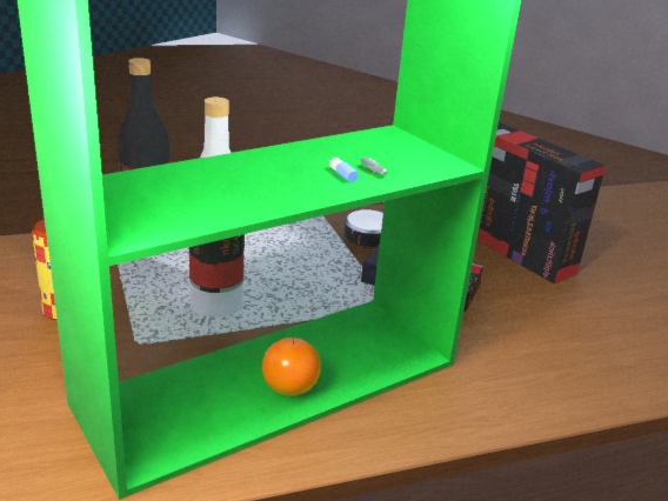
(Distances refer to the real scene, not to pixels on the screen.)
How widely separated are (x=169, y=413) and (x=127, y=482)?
4.32 inches

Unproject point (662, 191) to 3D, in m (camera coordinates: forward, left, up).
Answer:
(1.584, -0.691, 0.125)

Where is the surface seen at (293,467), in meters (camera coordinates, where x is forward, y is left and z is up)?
(0.817, 0.044, -0.235)

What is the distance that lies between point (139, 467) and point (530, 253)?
0.722 meters

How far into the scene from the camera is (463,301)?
0.947 m

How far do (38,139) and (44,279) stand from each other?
1.093 feet

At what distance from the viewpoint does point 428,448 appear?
0.858m

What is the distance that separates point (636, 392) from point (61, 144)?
0.761 metres

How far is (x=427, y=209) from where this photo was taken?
3.139 ft

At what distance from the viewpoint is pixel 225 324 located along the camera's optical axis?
1041mm

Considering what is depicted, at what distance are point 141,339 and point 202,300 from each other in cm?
10.0

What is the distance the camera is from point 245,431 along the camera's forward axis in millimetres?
846

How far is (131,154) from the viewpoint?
1106 millimetres

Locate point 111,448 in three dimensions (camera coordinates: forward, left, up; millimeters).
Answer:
(737, 219, -195)

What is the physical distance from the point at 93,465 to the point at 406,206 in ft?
1.615

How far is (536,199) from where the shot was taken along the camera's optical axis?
1.193 metres

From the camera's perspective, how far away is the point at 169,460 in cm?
79.8

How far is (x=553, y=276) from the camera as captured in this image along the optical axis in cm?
120.4
